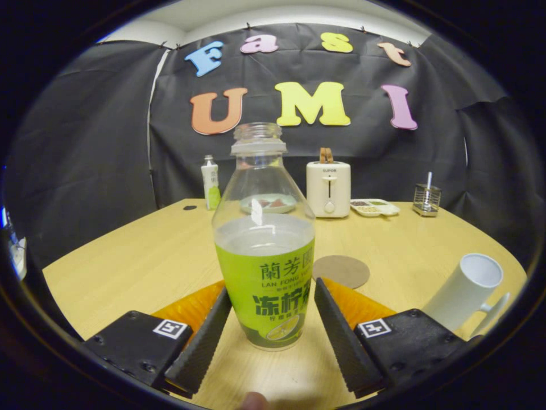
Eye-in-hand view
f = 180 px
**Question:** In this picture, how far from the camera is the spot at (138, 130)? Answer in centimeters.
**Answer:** That's 67.9cm.

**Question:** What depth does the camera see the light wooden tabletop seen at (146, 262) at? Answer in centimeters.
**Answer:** 26.0cm from the camera.

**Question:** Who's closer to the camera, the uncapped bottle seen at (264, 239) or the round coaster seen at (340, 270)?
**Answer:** The uncapped bottle, it seems.

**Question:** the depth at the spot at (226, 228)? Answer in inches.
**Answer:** Estimated at 3.6in.

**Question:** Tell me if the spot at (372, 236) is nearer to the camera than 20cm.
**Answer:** no

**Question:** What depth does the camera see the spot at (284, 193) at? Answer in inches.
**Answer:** I'd say 3.8in.

